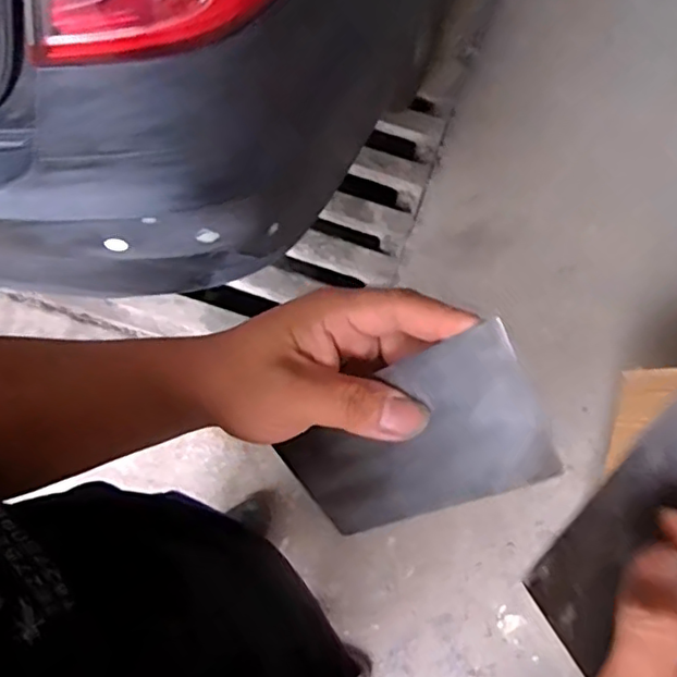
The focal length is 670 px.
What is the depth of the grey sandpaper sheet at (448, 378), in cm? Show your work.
Edge pixels: (309, 495), (533, 389)
True span ≈ 11.3 cm
Apparent span = √((533 − 309)² + (495 − 389)²) = 248 px
Depth = focal length × true span ÷ apparent span = 670 × 11.3 ÷ 248 = 30.5 cm
